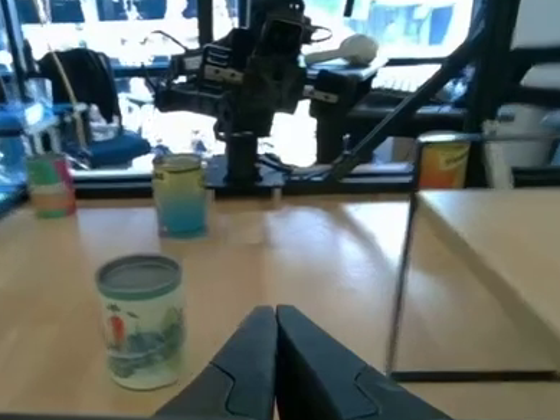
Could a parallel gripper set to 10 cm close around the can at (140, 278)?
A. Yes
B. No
A
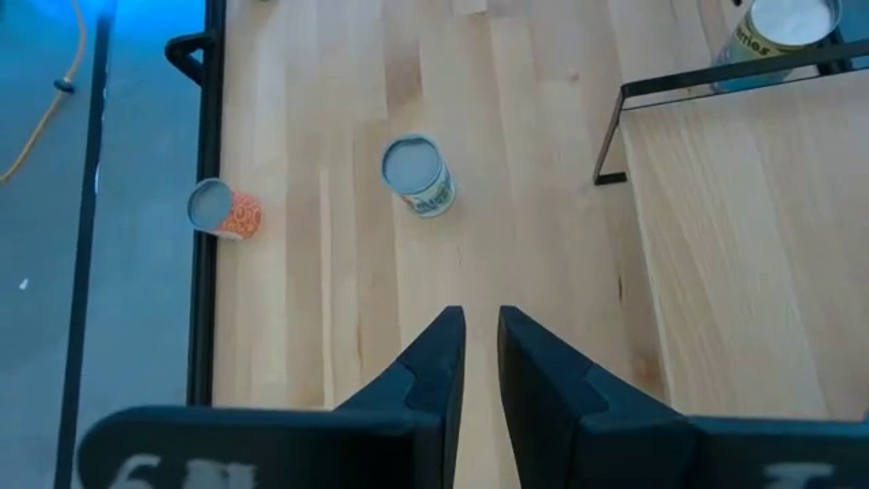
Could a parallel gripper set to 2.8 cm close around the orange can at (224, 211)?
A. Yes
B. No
B
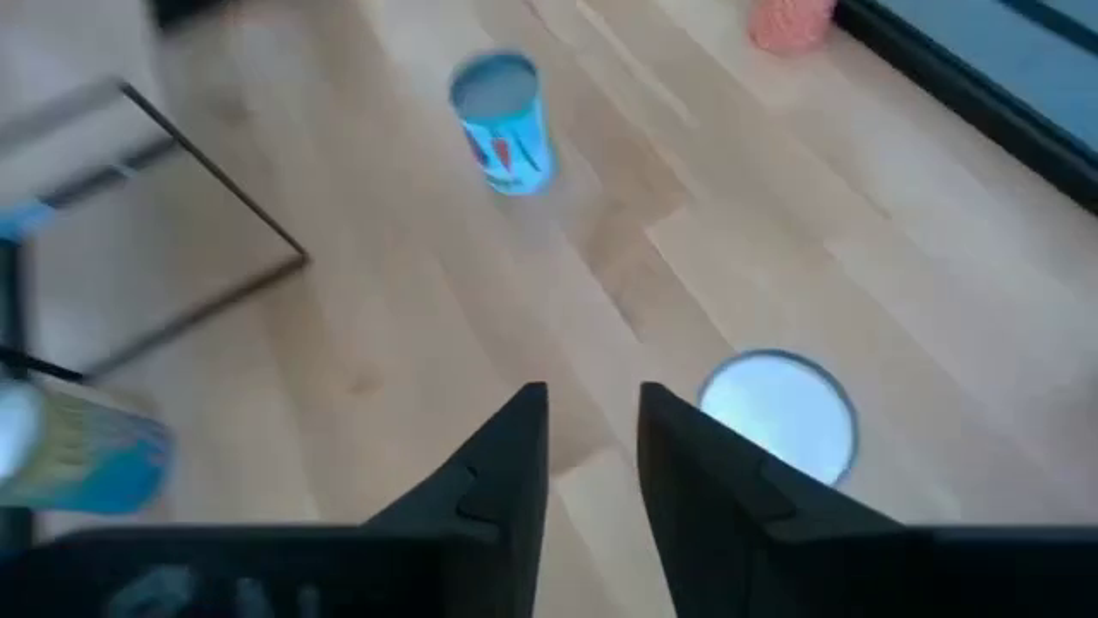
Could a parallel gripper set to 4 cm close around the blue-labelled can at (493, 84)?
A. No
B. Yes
A
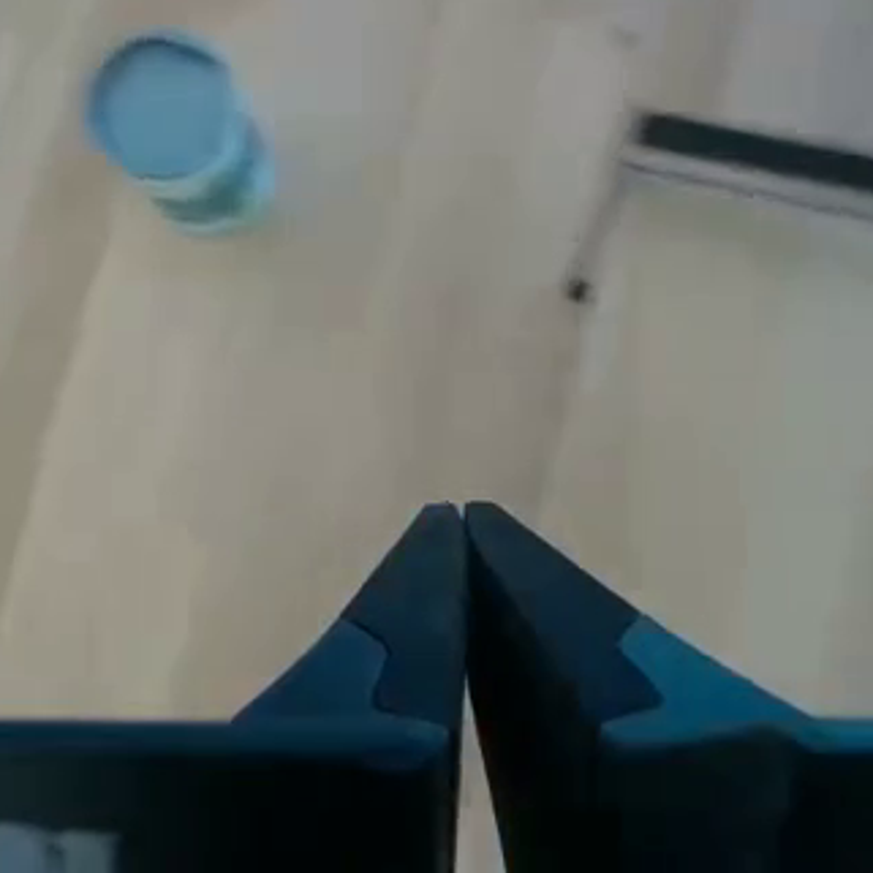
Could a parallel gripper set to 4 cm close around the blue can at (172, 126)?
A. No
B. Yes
A
